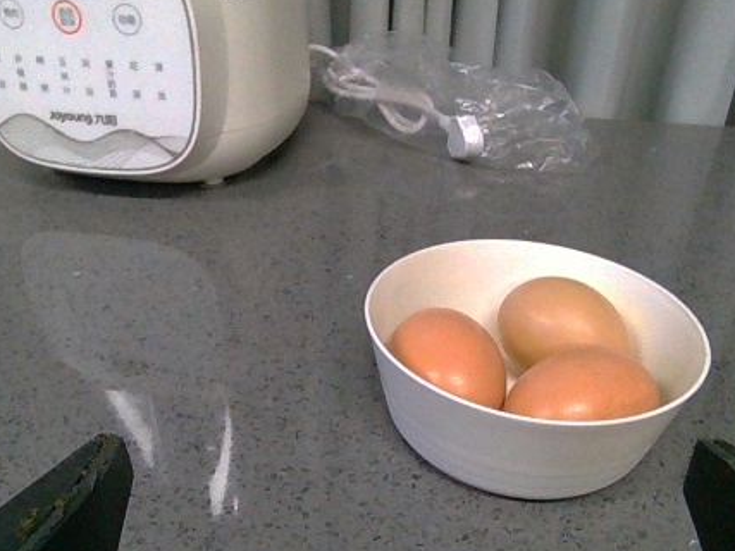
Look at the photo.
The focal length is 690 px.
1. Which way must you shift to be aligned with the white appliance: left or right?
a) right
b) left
b
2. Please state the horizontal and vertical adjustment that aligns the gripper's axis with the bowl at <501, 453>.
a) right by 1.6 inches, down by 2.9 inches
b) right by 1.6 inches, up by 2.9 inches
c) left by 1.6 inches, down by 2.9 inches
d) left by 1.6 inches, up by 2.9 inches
a
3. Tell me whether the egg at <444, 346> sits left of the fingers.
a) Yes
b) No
b
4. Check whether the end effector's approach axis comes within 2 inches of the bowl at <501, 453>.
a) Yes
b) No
b
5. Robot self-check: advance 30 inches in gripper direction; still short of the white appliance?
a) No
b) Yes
a
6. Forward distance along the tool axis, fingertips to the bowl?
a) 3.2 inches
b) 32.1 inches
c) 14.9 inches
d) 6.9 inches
a
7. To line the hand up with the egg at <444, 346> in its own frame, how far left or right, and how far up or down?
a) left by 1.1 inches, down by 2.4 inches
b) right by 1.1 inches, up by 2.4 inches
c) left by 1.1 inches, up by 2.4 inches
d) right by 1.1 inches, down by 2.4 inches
d
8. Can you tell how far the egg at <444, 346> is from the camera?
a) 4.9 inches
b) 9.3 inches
b
